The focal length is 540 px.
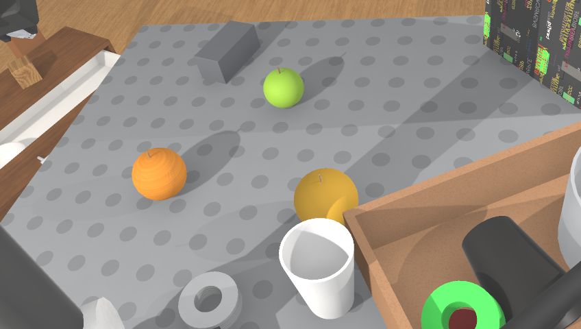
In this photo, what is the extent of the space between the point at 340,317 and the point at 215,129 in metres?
0.361

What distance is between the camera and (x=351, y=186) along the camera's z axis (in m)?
0.603

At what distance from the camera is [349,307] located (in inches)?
21.99

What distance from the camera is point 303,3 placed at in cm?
252.3

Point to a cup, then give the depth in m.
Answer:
(320,260), 0.569 m

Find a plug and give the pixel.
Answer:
[21,34]

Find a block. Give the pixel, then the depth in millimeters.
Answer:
(227, 51), 850 millimeters

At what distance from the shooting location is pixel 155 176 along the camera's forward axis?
678 millimetres

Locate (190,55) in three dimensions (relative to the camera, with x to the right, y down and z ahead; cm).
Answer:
(-17.8, -19.4, 94.9)

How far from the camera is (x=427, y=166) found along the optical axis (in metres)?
0.669

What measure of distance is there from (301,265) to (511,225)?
21.0 cm

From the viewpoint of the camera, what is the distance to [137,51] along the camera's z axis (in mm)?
995

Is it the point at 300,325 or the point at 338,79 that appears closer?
the point at 300,325

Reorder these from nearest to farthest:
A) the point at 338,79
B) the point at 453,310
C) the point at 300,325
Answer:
the point at 453,310 < the point at 300,325 < the point at 338,79

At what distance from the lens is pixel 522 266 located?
0.471 metres

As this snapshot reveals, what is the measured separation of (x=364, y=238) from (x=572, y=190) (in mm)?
196

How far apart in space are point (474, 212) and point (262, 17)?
2.077m

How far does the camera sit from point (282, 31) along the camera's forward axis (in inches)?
37.00

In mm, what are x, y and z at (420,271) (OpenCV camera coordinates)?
(139, 114, 572)

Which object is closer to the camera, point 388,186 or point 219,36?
point 388,186
